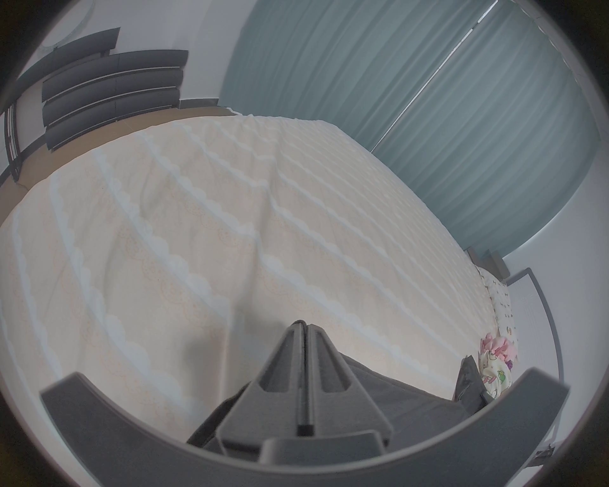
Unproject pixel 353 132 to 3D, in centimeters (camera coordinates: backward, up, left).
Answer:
(-110.9, 87.0, -38.7)

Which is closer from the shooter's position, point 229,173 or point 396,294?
point 229,173

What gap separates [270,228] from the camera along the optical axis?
19.7cm

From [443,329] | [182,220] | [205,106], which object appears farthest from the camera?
[205,106]

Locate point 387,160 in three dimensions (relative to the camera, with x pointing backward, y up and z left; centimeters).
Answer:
(-112.8, 64.9, -65.8)

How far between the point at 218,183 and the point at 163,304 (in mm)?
163

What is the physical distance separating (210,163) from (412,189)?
1446mm

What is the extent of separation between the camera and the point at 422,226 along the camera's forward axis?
55.8cm

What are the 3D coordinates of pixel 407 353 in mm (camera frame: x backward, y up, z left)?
(-185, -159, -150)

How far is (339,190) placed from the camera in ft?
1.138

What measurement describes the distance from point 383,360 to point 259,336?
155 millimetres

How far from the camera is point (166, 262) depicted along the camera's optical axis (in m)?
0.121

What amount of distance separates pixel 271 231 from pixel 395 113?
1354 mm

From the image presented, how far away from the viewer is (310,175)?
323 mm

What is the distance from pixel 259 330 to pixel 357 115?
144.1 centimetres

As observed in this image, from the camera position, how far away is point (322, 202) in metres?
0.284

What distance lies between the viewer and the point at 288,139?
1.284ft

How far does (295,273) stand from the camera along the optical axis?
7.01 inches

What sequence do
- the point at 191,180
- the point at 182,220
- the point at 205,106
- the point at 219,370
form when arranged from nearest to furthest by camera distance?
the point at 219,370, the point at 182,220, the point at 191,180, the point at 205,106

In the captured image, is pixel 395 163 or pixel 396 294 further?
pixel 395 163

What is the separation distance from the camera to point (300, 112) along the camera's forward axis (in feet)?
3.850

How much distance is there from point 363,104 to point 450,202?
1.049m

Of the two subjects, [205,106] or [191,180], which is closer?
[191,180]
